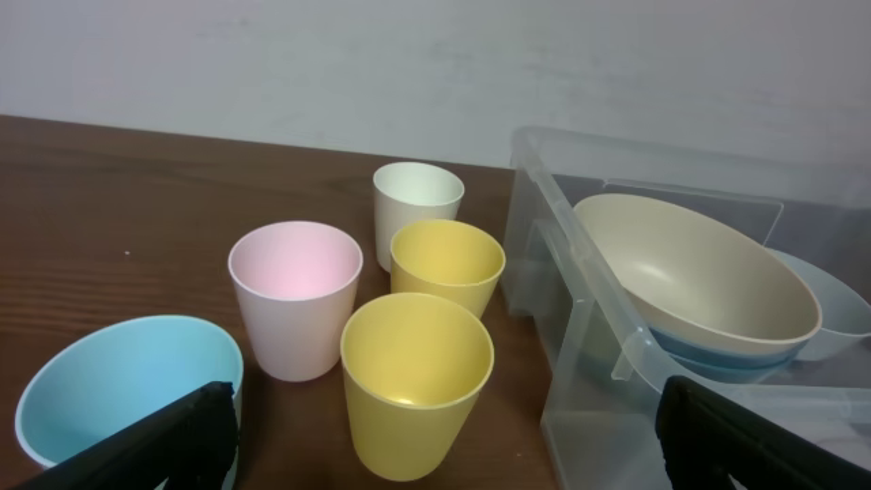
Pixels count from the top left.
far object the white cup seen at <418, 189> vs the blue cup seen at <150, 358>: The white cup.
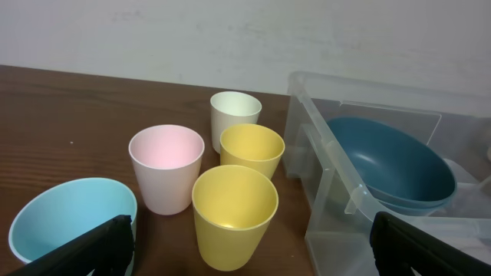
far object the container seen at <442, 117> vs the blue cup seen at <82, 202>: The container.
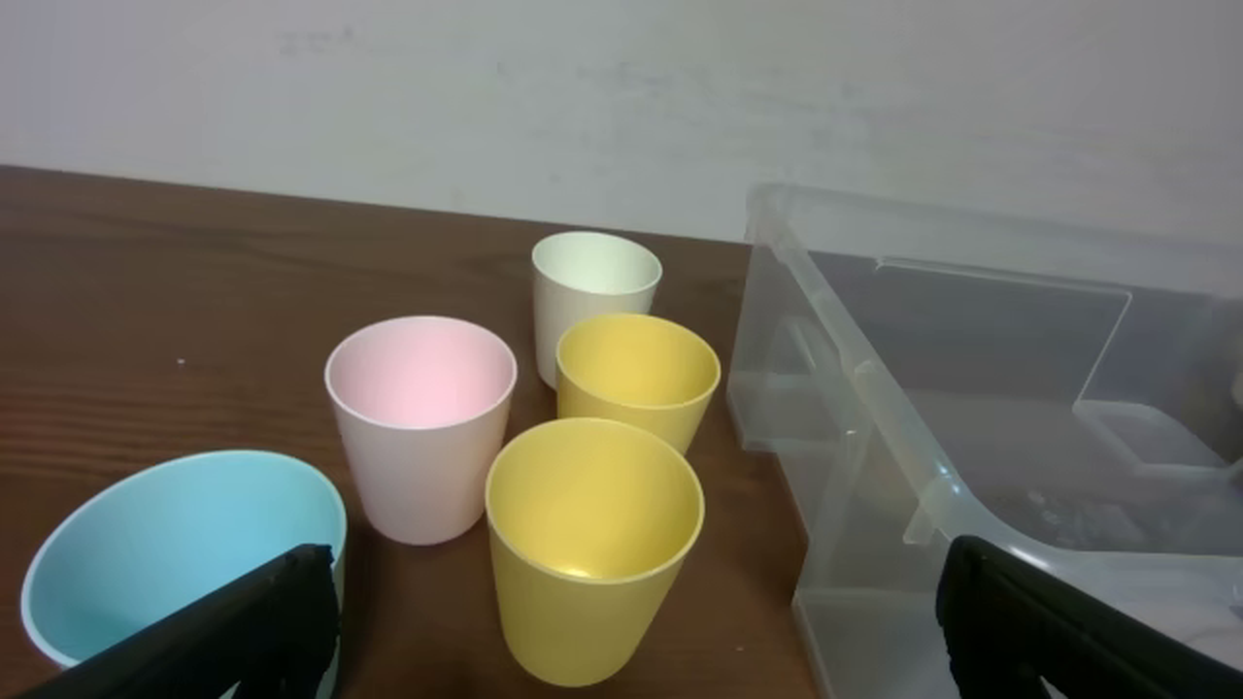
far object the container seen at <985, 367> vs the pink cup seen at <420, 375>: The container.
